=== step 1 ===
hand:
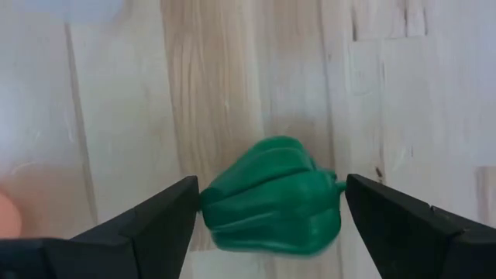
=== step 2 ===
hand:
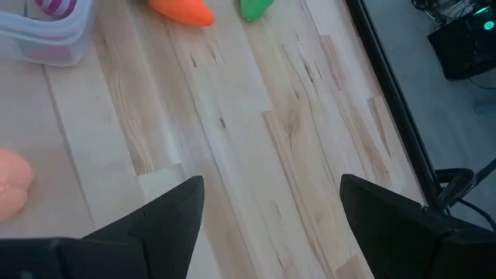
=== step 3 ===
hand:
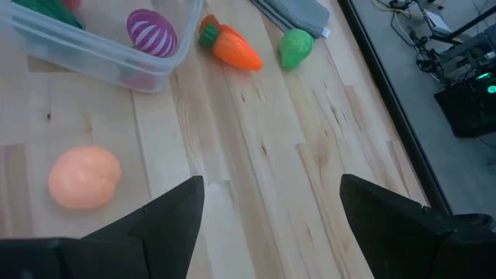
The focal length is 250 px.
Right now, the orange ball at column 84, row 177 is 16.3 cm from the gripper tips.
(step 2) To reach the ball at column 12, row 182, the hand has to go left.
